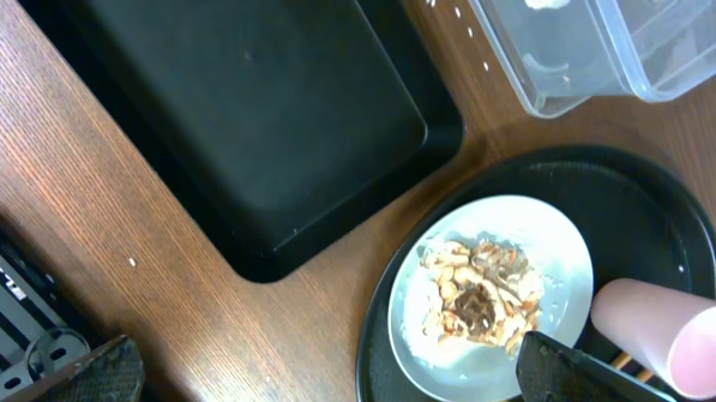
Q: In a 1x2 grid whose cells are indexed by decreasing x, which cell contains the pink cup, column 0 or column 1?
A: column 0
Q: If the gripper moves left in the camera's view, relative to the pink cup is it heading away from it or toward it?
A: away from it
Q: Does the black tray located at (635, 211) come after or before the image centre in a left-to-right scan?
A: after
